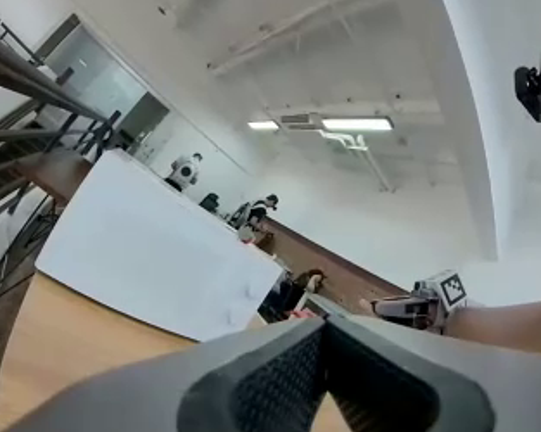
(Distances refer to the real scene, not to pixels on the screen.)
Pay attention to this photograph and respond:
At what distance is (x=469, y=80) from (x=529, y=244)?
2.534m

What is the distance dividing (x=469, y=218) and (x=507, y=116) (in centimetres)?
188.1

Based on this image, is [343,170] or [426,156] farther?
[343,170]

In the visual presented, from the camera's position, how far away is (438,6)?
708mm

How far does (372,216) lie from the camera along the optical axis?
4023mm

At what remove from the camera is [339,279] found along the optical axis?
3954 mm

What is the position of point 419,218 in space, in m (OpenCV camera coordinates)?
(2.149, 0.077, 3.414)

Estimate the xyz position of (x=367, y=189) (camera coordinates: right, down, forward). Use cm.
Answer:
(169.5, -45.6, 434.7)

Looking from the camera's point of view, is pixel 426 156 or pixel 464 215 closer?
pixel 464 215

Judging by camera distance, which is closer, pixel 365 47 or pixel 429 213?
pixel 365 47

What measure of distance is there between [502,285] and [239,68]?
18.899 ft

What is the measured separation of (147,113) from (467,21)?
7383 millimetres

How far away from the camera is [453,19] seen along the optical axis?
29.00 inches

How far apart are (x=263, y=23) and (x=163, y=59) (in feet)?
10.156

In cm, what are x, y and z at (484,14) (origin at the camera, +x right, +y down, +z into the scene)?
(120.0, -115.7, 91.5)

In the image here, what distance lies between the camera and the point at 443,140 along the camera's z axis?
2.789m

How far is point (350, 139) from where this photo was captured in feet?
11.207

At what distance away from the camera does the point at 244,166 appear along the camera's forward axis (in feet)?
22.201

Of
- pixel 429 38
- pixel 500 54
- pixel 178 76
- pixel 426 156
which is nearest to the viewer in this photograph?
pixel 429 38

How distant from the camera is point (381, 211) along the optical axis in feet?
12.934

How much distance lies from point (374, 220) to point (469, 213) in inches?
57.86

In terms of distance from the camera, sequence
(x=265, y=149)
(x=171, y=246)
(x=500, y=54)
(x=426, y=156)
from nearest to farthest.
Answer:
(x=171, y=246) < (x=500, y=54) < (x=426, y=156) < (x=265, y=149)

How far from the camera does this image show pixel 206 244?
54.2 centimetres
